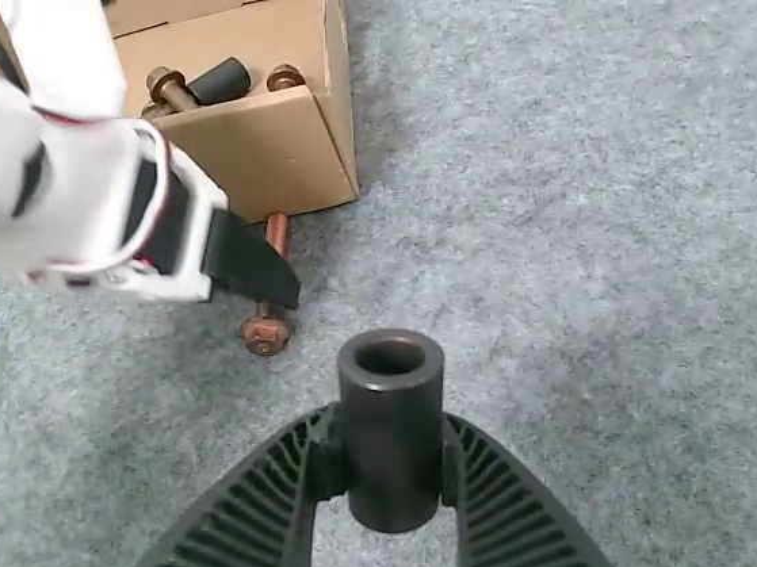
Give me the depth of the black sleeve. [m] -> Estimated at 0.111 meters.
What's the depth of the bolt in this frame? [m] -> 0.262 meters.
How wide must the gripper open to fit around the black sleeve? [m] -> Probably around 0.020 meters.
